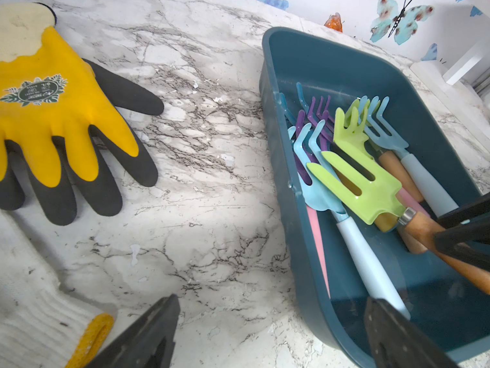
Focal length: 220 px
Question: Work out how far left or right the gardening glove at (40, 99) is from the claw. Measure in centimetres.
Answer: 19.5 centimetres left

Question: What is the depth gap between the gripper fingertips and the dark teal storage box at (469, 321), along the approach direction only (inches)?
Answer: 2.4 inches

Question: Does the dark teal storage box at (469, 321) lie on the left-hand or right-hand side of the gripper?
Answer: Right

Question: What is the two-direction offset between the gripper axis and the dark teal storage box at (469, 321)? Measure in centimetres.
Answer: 18.0 centimetres right, then 10.6 centimetres down

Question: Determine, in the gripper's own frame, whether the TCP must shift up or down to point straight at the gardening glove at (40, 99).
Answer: Up

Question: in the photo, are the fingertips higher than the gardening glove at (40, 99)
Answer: No

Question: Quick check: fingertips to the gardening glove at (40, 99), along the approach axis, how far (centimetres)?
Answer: 13.2 centimetres

